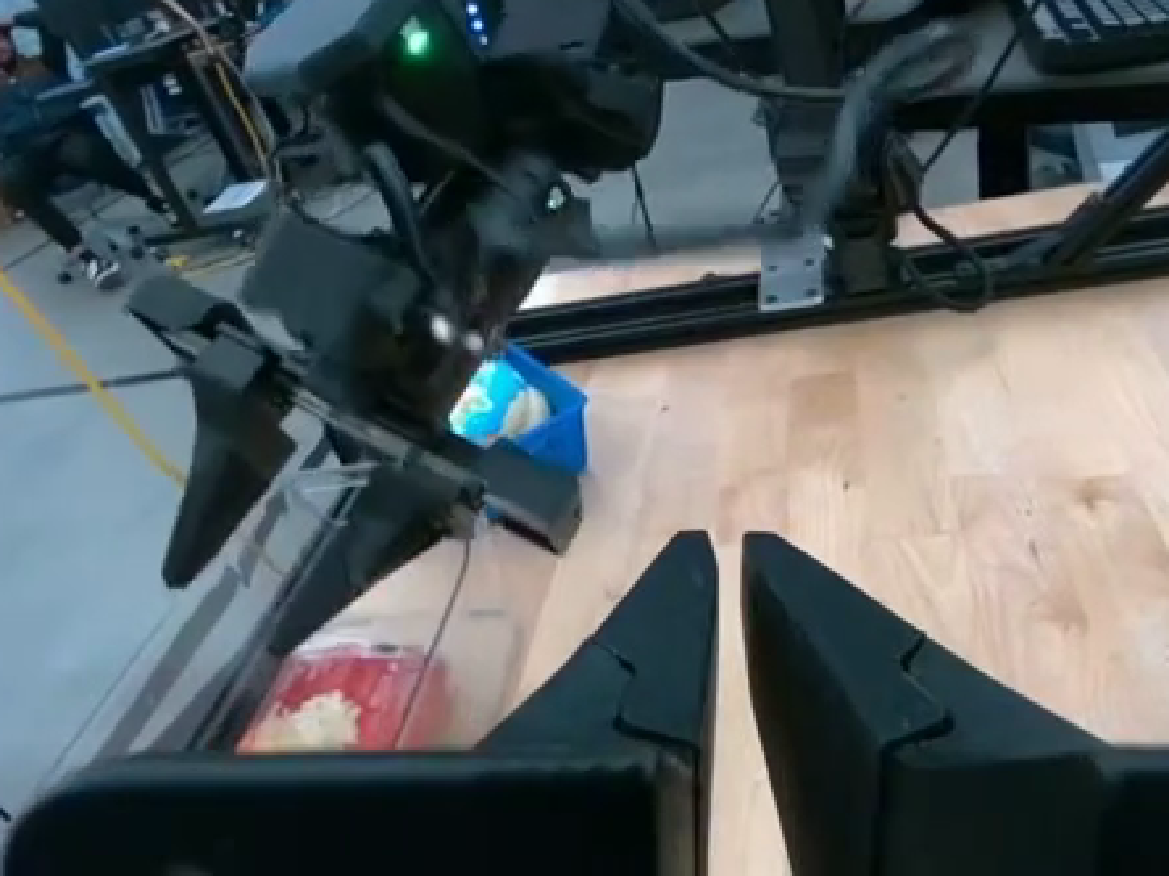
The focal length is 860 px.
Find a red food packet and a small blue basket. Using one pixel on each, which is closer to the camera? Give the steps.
Red food packet: at (351, 682), depth ≈ 42.8 cm
Small blue basket: at (567, 403), depth ≈ 57.5 cm
Comparison: 42.8 < 57.5
Closer: red food packet
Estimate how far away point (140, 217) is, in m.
4.371
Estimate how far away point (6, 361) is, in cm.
361.0
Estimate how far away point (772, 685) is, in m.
0.088
